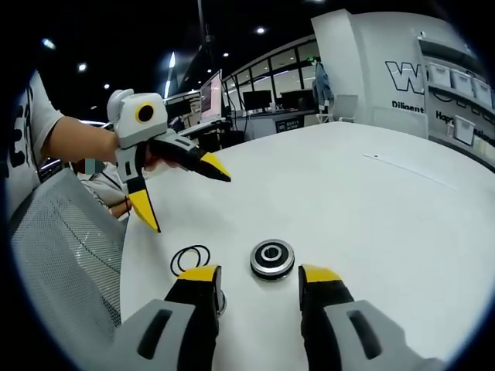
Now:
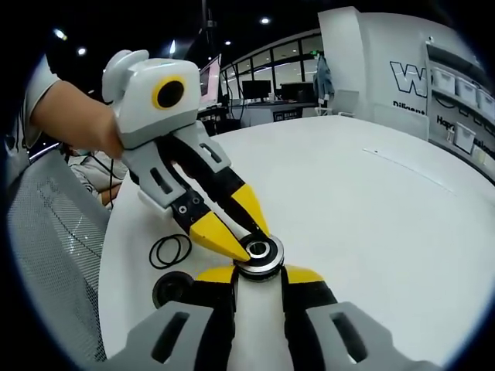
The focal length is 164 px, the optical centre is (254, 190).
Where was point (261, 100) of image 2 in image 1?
[262, 110]
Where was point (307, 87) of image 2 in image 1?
[307, 94]
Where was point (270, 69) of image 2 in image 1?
[269, 78]
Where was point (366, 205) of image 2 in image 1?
[367, 208]
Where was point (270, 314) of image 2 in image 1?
[284, 309]
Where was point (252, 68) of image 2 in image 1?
[251, 78]
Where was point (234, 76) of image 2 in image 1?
[235, 88]
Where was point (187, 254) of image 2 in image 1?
[207, 262]
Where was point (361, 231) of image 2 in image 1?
[362, 233]
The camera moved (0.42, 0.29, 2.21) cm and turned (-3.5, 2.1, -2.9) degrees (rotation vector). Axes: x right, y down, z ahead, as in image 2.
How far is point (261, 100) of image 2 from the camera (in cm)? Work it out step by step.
In image 1: (262, 110)
Lens distortion: too large to triangulate
Depth by eye ≈ 229.1 cm
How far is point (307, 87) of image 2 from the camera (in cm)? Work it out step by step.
In image 1: (307, 94)
Lens distortion: too large to triangulate
Depth by eye ≈ 209.3 cm
